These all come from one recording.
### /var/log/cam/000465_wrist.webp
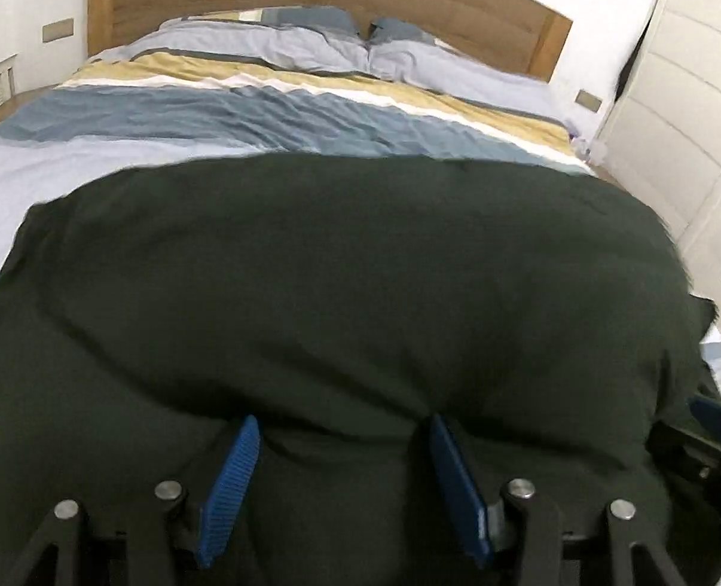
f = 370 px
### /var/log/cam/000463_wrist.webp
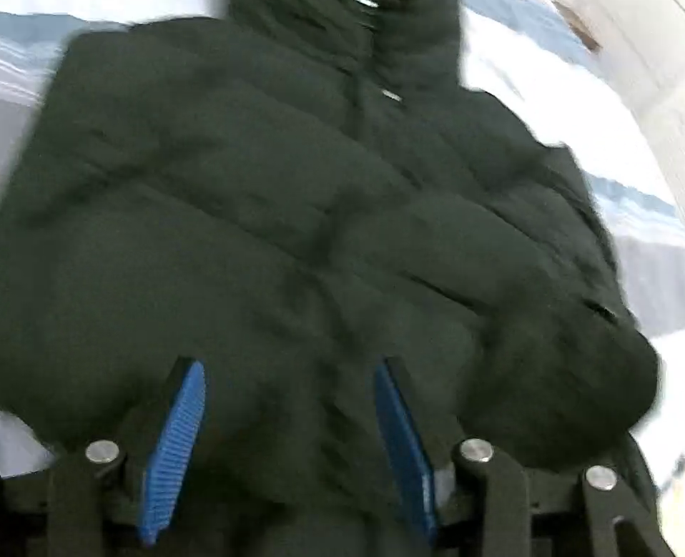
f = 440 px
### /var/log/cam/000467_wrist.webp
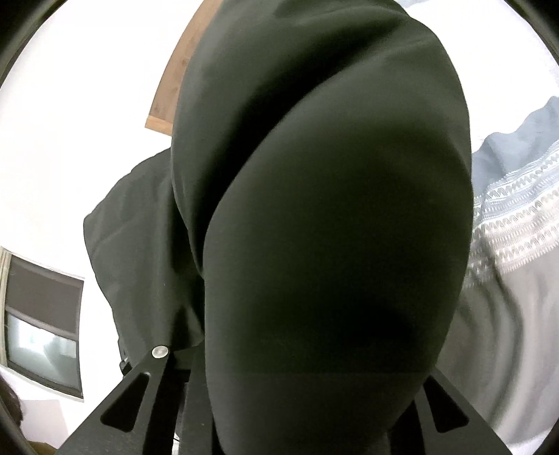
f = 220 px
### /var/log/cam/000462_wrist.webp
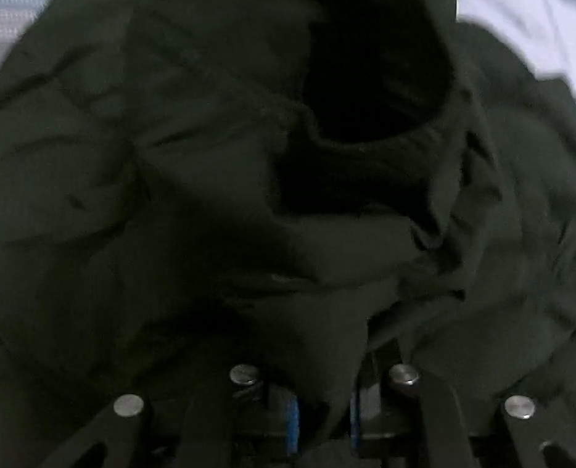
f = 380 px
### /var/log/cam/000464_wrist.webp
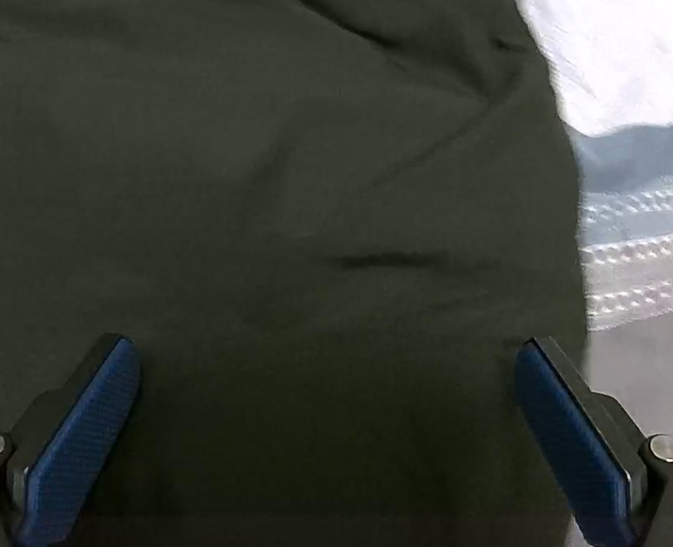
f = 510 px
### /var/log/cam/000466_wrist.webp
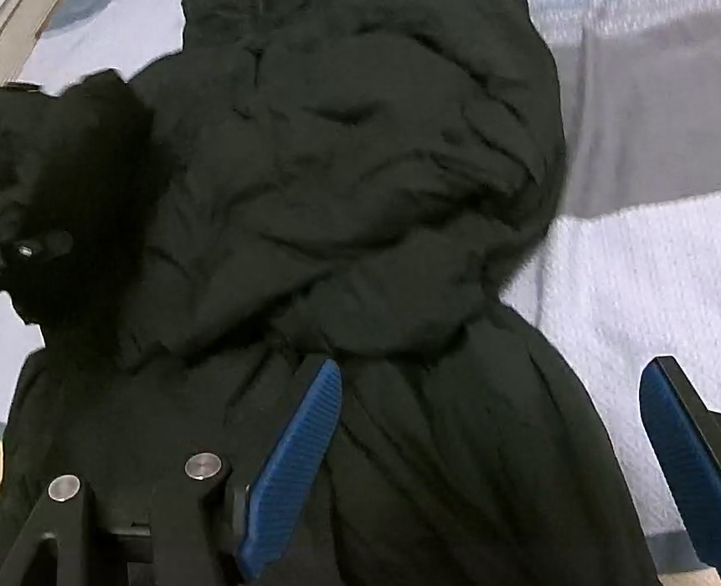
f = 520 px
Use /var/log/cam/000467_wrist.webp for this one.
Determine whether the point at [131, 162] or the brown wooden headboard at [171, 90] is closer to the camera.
The brown wooden headboard at [171, 90], it seems.
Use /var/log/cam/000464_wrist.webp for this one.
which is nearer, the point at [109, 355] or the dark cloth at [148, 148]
The nearer one is the point at [109, 355].
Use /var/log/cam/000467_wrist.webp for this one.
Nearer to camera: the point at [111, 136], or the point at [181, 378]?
It's the point at [181, 378].
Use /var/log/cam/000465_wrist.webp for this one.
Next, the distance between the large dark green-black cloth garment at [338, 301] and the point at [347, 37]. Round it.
The distance is about 115 cm.
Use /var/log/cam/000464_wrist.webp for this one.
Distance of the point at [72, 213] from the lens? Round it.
Roughly 14 cm from the viewpoint.
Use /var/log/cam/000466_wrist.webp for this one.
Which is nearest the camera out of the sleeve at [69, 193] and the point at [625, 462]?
The point at [625, 462], by the look of it.
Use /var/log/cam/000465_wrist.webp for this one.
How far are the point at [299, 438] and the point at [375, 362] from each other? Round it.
About 3 cm, straight-line.
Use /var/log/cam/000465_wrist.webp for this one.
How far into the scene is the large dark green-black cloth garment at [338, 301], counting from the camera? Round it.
Looks like 11 cm.
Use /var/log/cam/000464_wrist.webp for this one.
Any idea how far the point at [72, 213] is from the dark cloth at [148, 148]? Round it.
About 3 cm, straight-line.
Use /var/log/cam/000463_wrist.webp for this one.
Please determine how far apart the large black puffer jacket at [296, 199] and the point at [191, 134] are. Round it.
I'd say 6 cm.
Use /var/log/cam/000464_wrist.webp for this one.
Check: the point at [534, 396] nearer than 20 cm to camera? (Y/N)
Y
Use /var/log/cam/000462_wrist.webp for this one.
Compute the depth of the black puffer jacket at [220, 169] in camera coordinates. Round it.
10 cm from the camera.
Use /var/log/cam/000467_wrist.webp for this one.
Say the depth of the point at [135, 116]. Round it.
Its depth is about 125 cm.
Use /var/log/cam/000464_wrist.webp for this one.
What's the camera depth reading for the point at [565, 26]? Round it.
27 cm or so.
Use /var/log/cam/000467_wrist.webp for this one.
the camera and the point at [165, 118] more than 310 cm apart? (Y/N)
N
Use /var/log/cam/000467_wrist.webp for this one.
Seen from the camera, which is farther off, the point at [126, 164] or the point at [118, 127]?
the point at [126, 164]
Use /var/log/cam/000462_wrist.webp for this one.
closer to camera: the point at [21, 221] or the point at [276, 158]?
The closer one is the point at [276, 158].
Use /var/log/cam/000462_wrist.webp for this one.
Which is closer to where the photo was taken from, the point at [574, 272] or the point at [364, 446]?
The point at [364, 446], it seems.
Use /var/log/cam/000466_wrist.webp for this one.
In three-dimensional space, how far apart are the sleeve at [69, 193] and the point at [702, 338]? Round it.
I'd say 38 cm.
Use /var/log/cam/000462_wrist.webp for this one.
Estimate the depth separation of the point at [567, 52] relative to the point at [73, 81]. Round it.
My estimate is 24 cm.
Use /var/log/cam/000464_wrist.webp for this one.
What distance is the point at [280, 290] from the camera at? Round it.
Roughly 14 cm from the viewpoint.
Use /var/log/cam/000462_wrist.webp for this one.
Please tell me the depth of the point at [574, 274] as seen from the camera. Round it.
Around 20 cm.
